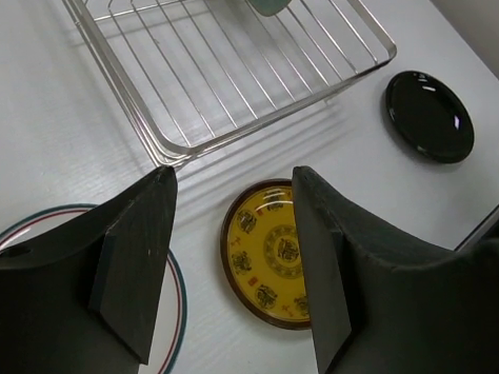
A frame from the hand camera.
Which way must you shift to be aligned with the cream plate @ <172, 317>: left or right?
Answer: left
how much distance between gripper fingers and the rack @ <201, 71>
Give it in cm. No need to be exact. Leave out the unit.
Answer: 37
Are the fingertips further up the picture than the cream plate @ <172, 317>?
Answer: yes
